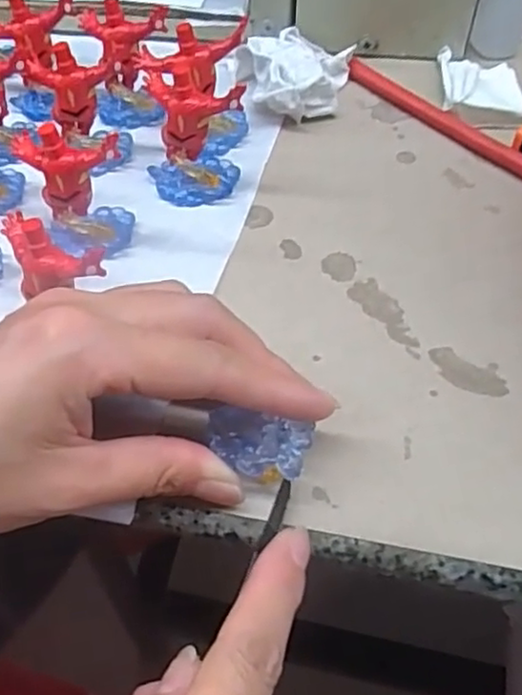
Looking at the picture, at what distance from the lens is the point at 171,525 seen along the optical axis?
0.665 ft

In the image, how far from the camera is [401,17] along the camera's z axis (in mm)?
329

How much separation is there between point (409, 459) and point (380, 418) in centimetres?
1.7

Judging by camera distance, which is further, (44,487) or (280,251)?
(280,251)

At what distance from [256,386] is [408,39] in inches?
9.16

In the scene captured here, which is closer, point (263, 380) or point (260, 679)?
point (260, 679)

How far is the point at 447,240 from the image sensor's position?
0.269 metres

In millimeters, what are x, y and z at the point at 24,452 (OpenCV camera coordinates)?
(-59, 26, 162)

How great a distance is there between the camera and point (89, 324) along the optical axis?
0.546ft

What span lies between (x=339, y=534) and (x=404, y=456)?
33mm

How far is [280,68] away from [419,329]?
0.146 metres

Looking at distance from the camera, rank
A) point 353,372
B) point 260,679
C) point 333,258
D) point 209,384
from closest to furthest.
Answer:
1. point 260,679
2. point 209,384
3. point 353,372
4. point 333,258

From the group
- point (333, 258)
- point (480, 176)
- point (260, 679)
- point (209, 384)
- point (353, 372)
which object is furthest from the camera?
point (480, 176)

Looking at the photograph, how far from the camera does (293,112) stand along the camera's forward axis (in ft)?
1.003

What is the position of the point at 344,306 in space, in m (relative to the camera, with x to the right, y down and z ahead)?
(0.030, -0.015, 0.249)

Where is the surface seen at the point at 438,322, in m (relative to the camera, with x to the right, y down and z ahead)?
(0.061, -0.008, 0.243)

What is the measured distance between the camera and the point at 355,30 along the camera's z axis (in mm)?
337

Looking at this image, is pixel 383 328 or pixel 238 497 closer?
pixel 238 497

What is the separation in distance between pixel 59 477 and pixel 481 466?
124 mm

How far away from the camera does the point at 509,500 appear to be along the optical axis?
0.660 feet

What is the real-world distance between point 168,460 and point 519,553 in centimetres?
10.1

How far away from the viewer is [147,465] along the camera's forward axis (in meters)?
0.183

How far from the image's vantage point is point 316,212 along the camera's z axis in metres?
0.279
